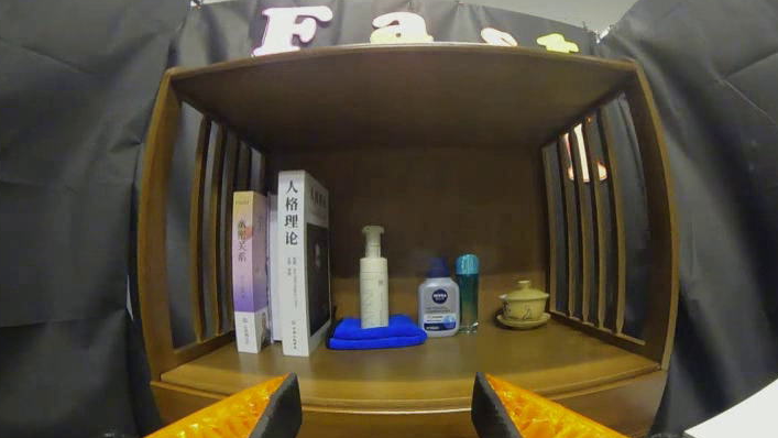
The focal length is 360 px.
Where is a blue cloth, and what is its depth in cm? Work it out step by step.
Pixel: (395, 336)
Endpoints: (332, 335), (422, 329)
Apparent size = √((422 - 332)² + (335 - 329)²) = 90 px
Actual size ≈ 12.2 cm
Depth = focal length × actual size / apparent size = 360 × 12.2 / 90 = 48.8 cm
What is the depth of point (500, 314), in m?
0.615
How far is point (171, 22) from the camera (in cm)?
86.9
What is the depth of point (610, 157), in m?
0.398
